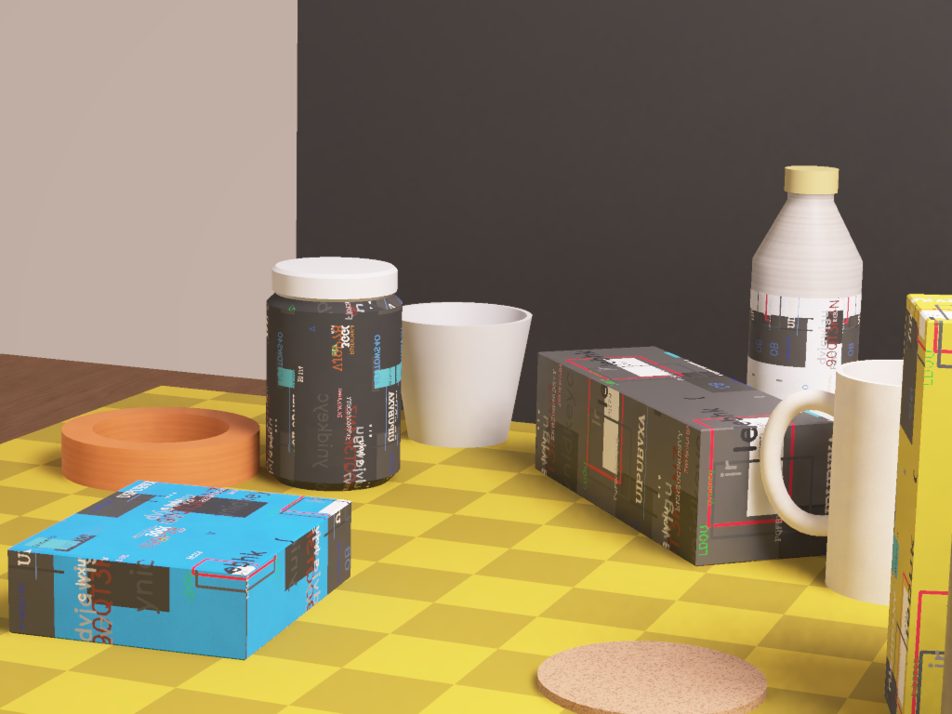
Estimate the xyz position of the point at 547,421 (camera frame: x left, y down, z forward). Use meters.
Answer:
(-0.040, 0.036, 1.240)

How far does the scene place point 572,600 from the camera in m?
1.012

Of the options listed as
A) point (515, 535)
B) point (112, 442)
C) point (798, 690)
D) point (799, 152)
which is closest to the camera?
point (798, 690)

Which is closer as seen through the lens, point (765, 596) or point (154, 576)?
point (154, 576)

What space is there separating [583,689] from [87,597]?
215mm

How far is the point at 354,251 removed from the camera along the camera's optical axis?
1657 millimetres

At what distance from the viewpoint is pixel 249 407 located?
1408mm

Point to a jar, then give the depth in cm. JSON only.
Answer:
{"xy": [333, 374], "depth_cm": 118.3}

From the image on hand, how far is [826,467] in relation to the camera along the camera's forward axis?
108.5cm

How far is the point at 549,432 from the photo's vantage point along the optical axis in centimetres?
123.7

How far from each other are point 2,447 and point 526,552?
36.1 cm

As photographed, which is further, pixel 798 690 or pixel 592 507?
pixel 592 507

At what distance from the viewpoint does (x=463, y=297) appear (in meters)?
1.631

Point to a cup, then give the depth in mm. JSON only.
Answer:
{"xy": [461, 371], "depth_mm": 1292}

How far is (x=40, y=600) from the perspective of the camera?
3.086 ft

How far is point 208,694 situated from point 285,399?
1.100 ft

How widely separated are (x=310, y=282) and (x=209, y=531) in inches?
9.34

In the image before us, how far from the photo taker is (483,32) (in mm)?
1591

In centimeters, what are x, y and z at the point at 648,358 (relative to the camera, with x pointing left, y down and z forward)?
(-9.6, 0.1, 123.5)
